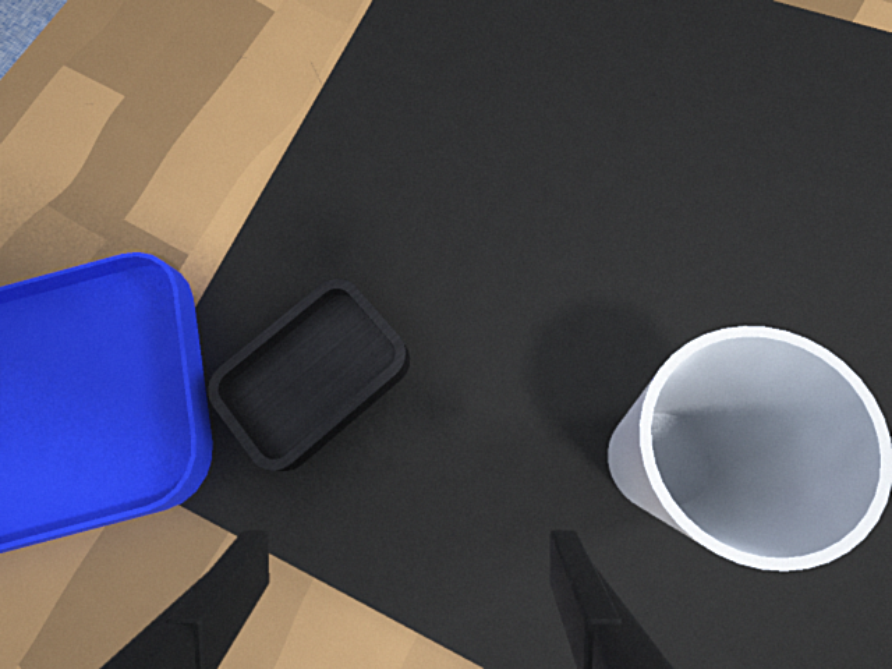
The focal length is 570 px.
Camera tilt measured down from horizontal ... 74°
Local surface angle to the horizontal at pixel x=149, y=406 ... 0°
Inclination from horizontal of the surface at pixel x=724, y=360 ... 84°
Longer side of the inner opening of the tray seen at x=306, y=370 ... 8 centimetres
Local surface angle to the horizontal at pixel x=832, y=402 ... 84°
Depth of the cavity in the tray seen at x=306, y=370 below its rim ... 1 centimetre
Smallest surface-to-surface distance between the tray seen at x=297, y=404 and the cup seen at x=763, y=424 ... 10 centimetres
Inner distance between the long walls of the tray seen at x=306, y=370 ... 5 centimetres
